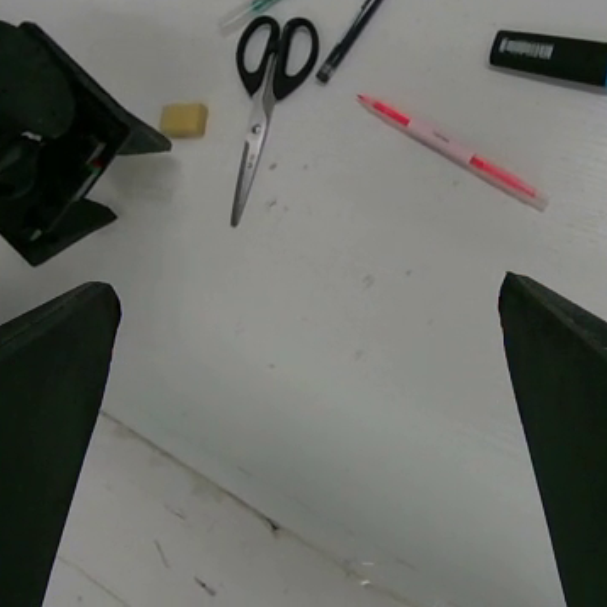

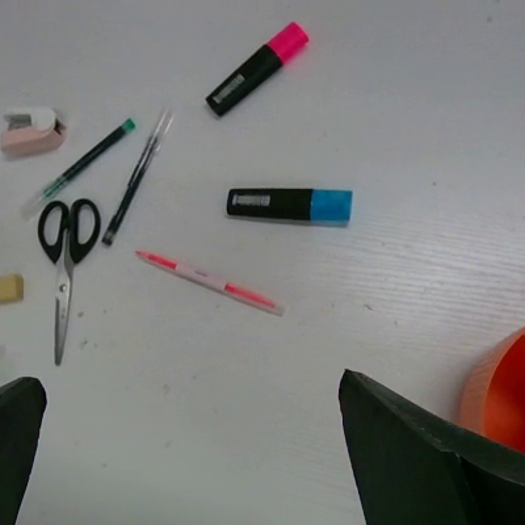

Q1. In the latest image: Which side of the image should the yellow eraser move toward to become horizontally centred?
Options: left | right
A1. right

